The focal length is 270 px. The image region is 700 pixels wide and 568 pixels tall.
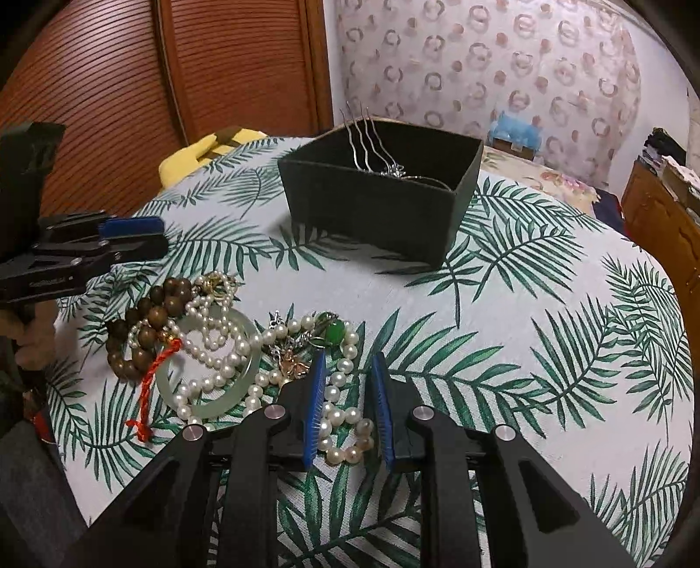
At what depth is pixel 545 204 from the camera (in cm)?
21.4

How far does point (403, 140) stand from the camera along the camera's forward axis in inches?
8.94

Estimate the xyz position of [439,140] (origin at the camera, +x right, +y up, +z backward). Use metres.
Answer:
(0.083, 0.142, -0.210)

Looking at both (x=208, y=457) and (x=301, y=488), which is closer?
(x=208, y=457)

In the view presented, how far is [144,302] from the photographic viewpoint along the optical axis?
158 millimetres

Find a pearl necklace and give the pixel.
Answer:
[215, 341]

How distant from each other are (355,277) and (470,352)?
8.4cm

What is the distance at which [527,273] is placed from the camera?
0.16m

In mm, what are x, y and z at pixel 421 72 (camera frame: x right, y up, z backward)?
(529, 1615, -1408)

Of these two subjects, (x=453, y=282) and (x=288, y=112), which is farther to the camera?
(x=288, y=112)

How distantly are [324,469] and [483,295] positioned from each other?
13.2 cm

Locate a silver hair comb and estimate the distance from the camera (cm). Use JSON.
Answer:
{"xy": [368, 140], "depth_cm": 23.6}

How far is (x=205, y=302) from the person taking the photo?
0.493ft

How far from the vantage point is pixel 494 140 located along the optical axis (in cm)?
138.4

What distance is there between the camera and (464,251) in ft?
0.59

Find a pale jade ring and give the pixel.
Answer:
[219,404]

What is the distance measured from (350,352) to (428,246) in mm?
80

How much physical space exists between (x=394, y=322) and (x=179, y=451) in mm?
120

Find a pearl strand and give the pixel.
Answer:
[335, 417]

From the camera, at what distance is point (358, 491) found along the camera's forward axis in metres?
0.09

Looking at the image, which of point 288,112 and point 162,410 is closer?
point 162,410

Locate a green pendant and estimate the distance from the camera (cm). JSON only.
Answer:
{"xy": [335, 331], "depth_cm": 13.4}

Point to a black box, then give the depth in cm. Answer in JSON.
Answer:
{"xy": [372, 210], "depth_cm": 16.3}
